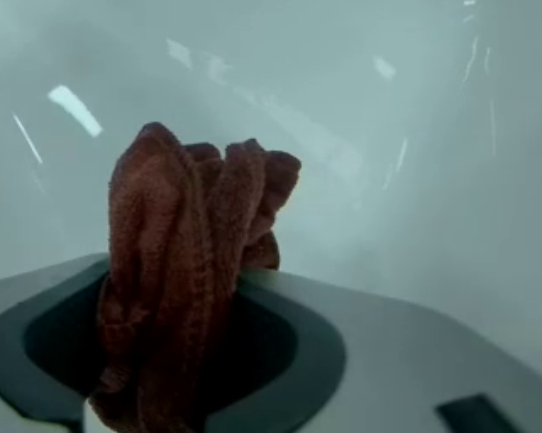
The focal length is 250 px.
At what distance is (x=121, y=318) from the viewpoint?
0.076m

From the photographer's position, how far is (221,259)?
8.2cm

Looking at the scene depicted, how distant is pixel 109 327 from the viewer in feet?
0.242

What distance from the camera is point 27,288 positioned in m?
0.056

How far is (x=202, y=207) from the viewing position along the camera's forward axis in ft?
0.258

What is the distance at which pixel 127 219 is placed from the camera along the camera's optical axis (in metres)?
0.074

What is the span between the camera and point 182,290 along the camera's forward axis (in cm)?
7.8

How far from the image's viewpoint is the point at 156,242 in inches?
2.95

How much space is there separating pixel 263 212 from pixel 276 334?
0.147 feet

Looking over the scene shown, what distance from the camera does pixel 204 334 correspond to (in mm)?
81

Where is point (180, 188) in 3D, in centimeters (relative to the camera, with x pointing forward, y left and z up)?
(7.5, 2.7, 0.8)

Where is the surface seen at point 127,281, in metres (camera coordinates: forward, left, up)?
(0.076, 0.044, -0.024)

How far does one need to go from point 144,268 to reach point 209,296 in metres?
0.022

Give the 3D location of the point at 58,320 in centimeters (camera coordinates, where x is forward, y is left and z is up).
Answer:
(5.8, 5.6, -3.5)
